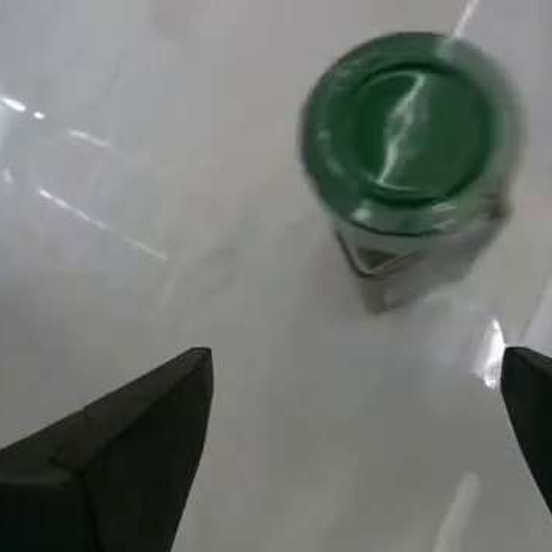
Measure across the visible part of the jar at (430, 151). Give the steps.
Real span ≈ 4.4 cm
Endpoints: (322, 203), (517, 110)
Span in pixels = √((517 - 322)² + (203 - 110)²) = 216 px
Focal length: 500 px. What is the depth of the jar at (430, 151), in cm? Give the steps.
Depth = focal length × real span / span in pixels = 500 × 4.4 / 216 = 10.2 cm
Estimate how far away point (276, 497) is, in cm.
19.5
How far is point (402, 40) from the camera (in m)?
0.103
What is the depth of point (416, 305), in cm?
20.0
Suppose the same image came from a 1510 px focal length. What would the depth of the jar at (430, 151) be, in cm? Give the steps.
Depth = focal length × real span / span in pixels = 1510 × 4.4 / 216 = 30.8 cm
